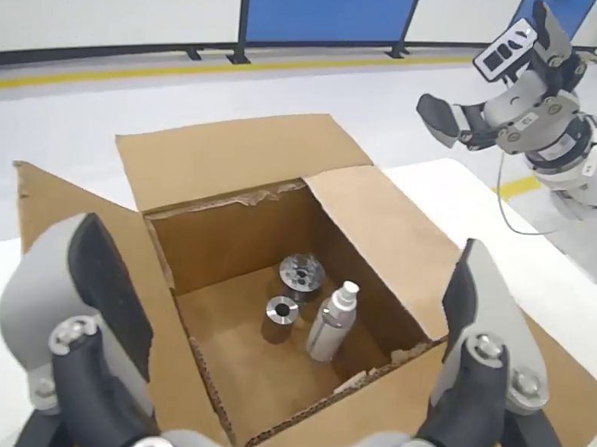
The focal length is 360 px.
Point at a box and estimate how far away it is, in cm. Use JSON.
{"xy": [227, 198], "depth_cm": 40.0}
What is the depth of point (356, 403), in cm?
26.6
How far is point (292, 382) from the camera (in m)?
0.422
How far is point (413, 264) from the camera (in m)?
0.370
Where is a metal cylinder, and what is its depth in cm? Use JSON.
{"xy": [281, 315], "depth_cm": 44.3}
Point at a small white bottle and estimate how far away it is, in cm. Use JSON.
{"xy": [335, 317], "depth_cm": 37.8}
